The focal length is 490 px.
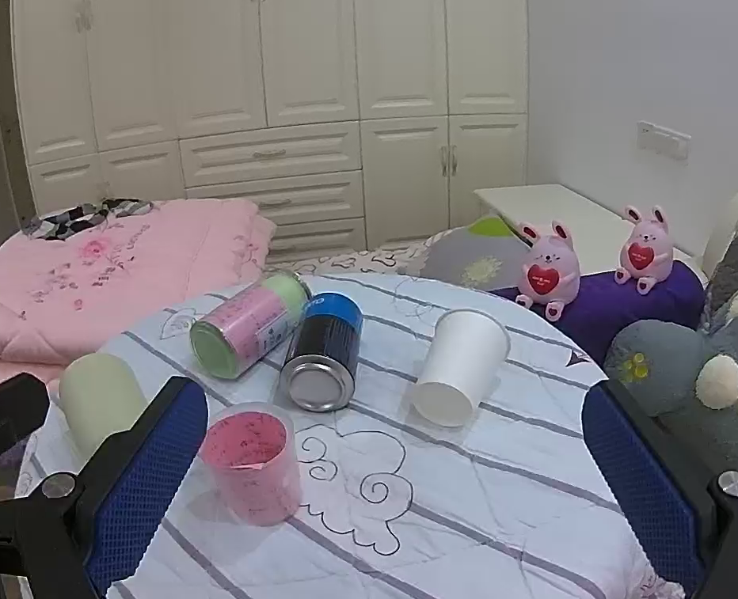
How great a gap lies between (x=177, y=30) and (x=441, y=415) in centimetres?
198.4

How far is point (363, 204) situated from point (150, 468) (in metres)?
2.133

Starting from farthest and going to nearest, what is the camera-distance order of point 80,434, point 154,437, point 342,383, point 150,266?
point 150,266 > point 342,383 > point 80,434 > point 154,437

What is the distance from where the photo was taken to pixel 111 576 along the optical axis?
6.9cm

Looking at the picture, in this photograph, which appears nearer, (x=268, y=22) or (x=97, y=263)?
(x=97, y=263)

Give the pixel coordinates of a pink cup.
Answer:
(252,460)

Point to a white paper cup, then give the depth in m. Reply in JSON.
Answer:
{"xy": [460, 369], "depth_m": 0.384}

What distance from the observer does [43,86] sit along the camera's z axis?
1.693 meters

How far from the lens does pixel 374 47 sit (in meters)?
1.868

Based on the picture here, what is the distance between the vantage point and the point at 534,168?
6.934 ft

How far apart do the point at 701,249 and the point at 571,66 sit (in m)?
0.941

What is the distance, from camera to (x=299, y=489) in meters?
0.325

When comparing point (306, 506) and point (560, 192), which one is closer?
point (306, 506)

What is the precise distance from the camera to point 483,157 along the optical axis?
215.5 centimetres

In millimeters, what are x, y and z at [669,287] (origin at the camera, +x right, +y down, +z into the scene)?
(596, -11, 842)

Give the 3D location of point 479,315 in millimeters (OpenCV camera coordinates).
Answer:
(96, 15, 421)

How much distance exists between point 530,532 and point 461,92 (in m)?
2.051

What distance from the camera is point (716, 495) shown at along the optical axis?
0.216ft

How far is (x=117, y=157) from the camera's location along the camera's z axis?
1.903 m
